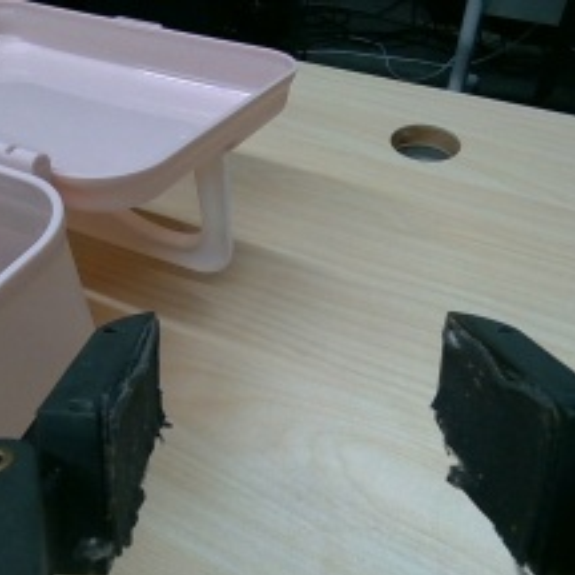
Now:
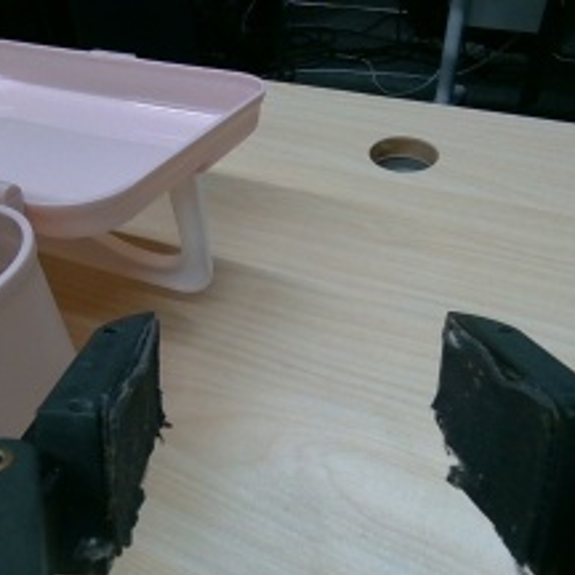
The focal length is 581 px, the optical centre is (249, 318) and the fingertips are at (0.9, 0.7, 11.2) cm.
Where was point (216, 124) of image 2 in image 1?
[246, 102]
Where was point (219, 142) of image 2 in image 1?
[248, 121]
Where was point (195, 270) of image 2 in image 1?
[214, 250]
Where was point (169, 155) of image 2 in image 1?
[198, 132]
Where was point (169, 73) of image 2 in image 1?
[197, 45]
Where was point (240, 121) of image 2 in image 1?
[270, 100]
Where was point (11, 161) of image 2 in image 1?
[34, 128]
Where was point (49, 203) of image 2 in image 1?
[75, 175]
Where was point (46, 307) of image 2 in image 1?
[71, 282]
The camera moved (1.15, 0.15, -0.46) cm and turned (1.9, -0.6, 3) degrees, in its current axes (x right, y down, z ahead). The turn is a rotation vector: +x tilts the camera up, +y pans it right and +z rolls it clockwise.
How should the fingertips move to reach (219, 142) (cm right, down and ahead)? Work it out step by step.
Match in image 1: (248, 121)
Lens distortion: small
Without the rotation = (248, 121) rotated by (-1.9, 0.6, -3) degrees = (244, 142)
Shift in x = 244 - 219 = 25 px
Pixels from centre = 244 - 249 = -5 px
Depth = (focal length * move right - pixels from centre * move ahead) / shift = (581 * 1.15 - (-5) * (-0.46)) / 25 = (668.15 - 2.3) / 25 = 665.85 / 25 = 26.6 cm
Right of the camera = (x - centre x) * depth / focal length = (219 - 249) * 26.6 / 581 = -1.4 cm
Down from the camera = (y - centre y) * depth / focal length = (142 - 318) * 26.6 / 581 = -8.1 cm
Offset = (right, down, depth) - fingertips = (-1.4, -8.1, 26.6) - (0.9, 0.7, 11.2) = (-2.3, -8.8, 15.4) cm
Is that point where the fingertips would close? no
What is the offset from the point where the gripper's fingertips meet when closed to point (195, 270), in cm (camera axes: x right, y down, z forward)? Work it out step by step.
Match in image 1: (214, 250)
Lens distortion: small
Without the rotation = (214, 250) rotated by (-1.9, 0.6, -3) degrees = (217, 271)
Shift in x = 217 - 195 = 22 px
Pixels from centre = 217 - 249 = -32 px
Depth = (focal length * move right - pixels from centre * move ahead) / shift = (581 * 1.15 - (-32) * (-0.46)) / 22 = (668.15 - 14.72) / 22 = 653.43 / 22 = 29.7 cm
Right of the camera = (x - centre x) * depth / focal length = (195 - 249) * 29.7 / 581 = -2.8 cm
Down from the camera = (y - centre y) * depth / focal length = (270 - 318) * 29.7 / 581 = -2.5 cm
Offset = (right, down, depth) - fingertips = (-2.8, -2.5, 29.7) - (0.9, 0.7, 11.2) = (-3.7, -3.2, 18.5) cm
Is that point where the fingertips would close? no
